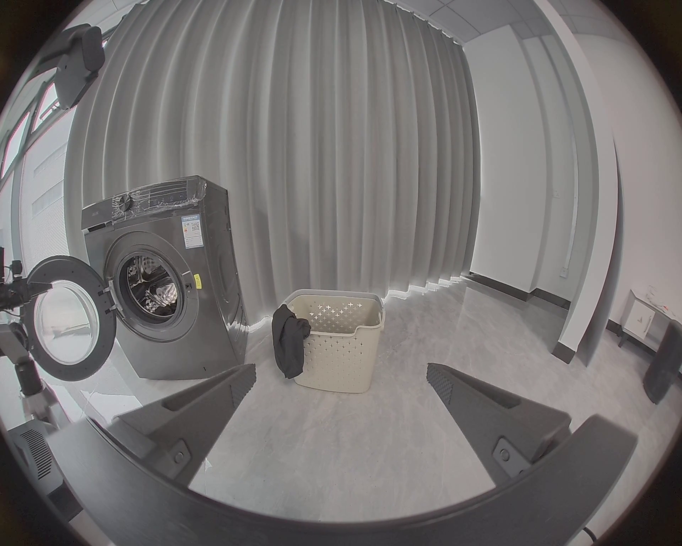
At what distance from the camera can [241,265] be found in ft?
3.217

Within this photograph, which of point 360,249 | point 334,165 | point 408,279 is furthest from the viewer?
point 408,279

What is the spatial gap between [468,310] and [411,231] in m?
0.763

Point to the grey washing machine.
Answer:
(171, 285)

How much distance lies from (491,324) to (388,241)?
3.133ft

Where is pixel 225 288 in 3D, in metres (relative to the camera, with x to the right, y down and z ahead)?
(-0.491, 0.067, 0.702)

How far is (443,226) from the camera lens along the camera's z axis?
4.868ft

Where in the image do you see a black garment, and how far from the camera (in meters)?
[290, 342], 0.548 meters

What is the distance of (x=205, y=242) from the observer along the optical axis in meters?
0.536

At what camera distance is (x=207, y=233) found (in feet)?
1.811

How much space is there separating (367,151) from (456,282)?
5.213ft

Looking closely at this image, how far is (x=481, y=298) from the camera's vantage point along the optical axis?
142.9 cm

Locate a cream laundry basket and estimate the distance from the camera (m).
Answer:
[342, 356], 0.602 m

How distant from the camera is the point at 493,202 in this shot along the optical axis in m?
1.488

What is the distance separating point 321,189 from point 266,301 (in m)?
0.790

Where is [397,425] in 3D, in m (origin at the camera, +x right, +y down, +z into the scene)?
(0.198, 0.542, 0.523)

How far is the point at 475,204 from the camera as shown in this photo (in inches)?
63.98

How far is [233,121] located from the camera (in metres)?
0.716

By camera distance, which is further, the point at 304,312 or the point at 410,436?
the point at 304,312
